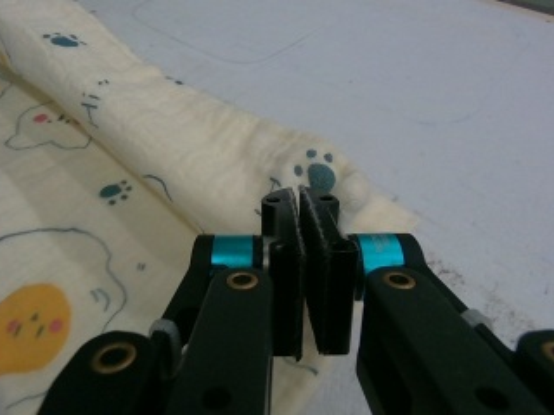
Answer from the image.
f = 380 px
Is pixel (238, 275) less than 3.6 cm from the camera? No.
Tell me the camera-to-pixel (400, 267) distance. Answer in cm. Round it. 7 cm or so.
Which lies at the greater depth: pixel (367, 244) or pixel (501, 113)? Pixel (501, 113) sits farther back.
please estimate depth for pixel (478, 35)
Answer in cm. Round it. It's about 30 cm away.
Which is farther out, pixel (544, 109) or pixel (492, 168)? Pixel (544, 109).
